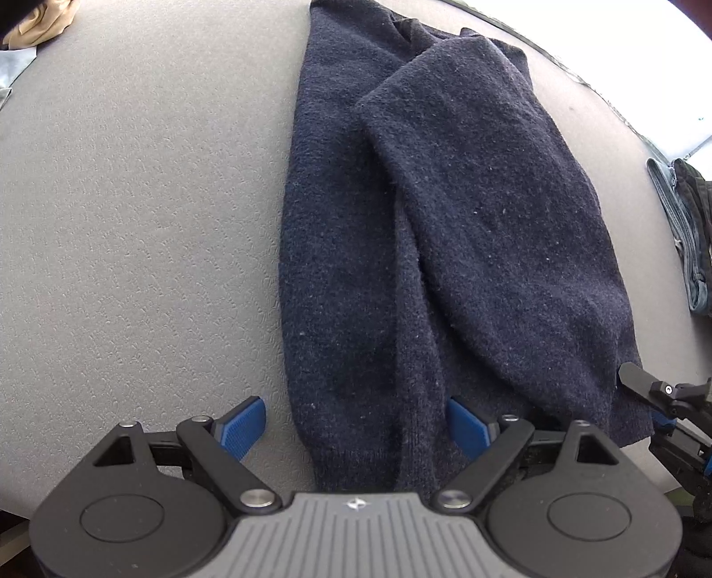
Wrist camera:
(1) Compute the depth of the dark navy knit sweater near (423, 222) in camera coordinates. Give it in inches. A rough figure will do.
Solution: approximately 5 in
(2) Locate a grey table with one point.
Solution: (133, 222)
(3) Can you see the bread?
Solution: nope
